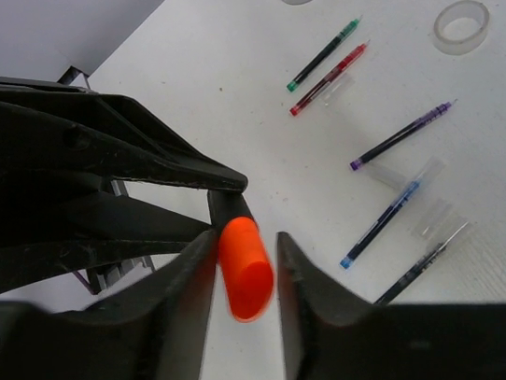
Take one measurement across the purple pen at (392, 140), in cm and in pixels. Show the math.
Physical size ≈ 12.3 cm
Opposite edges: (351, 167), (455, 100)
Apparent size = √((455 - 351)² + (167 - 100)²) = 124 px
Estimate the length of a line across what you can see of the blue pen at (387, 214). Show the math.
Physical size ≈ 14.2 cm
Opposite edges: (340, 265), (438, 161)
Apparent size = √((438 - 340)² + (265 - 161)²) = 143 px
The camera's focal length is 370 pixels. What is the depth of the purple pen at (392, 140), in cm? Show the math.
Depth = focal length · physical size / apparent size = 370 · 12.3 / 124 = 36.7 cm
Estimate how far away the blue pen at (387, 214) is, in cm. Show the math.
Depth = focal length · physical size / apparent size = 370 · 14.2 / 143 = 36.7 cm
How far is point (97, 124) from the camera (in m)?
0.167
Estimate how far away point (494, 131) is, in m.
0.344
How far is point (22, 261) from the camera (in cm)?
13.8
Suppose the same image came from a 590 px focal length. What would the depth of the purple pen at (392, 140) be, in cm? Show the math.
Depth = focal length · physical size / apparent size = 590 · 12.3 / 124 = 58.5 cm
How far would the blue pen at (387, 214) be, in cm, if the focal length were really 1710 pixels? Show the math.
Depth = focal length · physical size / apparent size = 1710 · 14.2 / 143 = 169.8 cm
